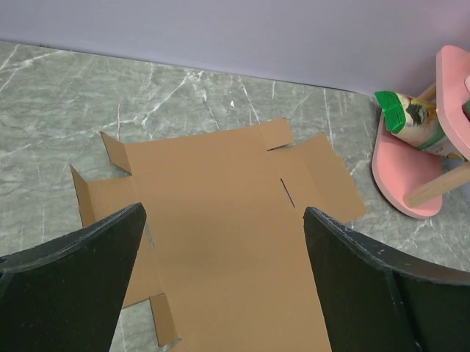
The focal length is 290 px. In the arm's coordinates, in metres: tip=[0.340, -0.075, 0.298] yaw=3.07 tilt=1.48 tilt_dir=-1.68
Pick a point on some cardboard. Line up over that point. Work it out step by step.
Cardboard: at (224, 196)
Going straight down, the gripper lands at: (157, 303)
Gap right in the picture ≈ 0.086 m
Gap up in the picture ≈ 0.176 m
Picture right, in the arm's axes = (cos(yaw), sin(yaw)) = (cos(3.07), sin(3.07)) = (-0.997, 0.072)
Picture up, in the arm's axes = (-sin(yaw), cos(yaw)) = (-0.072, -0.997)
Move = gap right × picture right + gap up × picture up = 0.086 × (-0.997, 0.072) + 0.176 × (-0.072, -0.997) = (-0.098, -0.169) m
Goal = tip + move = (0.340, -0.075) + (-0.098, -0.169) = (0.242, -0.244) m
Length of the move = √((-0.098)² + (-0.169)²) = 0.195 m
Lined up before moving (within 0.02 m)? 0.195 ≥ 0.02, so no
